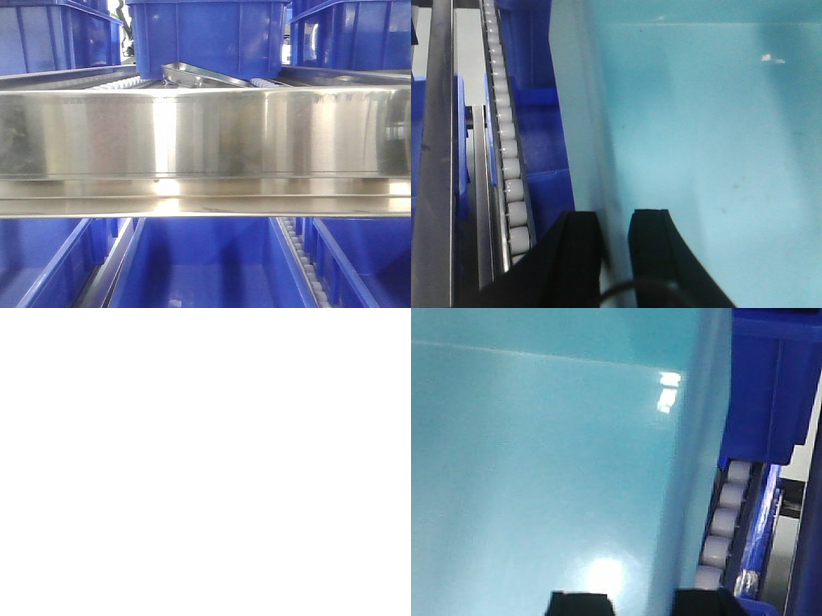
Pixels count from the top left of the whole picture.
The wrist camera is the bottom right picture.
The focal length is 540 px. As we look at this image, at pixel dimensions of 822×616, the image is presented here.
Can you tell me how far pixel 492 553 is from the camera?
0.691 feet

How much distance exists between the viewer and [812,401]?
1.632 ft

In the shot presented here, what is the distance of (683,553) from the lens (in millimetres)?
138

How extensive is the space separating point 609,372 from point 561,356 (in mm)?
21

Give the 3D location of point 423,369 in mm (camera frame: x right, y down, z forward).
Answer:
(-82, -40, 237)

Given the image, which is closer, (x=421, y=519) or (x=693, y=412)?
(x=693, y=412)

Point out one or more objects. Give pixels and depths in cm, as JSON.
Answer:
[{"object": "blue bin", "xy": [483, 457], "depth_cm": 22.1}]

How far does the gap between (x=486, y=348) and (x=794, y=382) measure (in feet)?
1.032

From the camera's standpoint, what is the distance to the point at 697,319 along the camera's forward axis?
14.1cm

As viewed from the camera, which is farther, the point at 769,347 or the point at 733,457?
the point at 733,457

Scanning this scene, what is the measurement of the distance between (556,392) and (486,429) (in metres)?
0.032

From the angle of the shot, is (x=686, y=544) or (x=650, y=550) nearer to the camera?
(x=686, y=544)

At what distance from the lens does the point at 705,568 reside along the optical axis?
0.517 metres

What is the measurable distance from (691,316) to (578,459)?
7.6 cm

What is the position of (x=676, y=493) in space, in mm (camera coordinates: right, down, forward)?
(15, 8, 132)

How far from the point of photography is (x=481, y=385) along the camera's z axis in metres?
0.230

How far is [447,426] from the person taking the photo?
8.93 inches

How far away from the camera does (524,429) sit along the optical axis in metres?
0.223
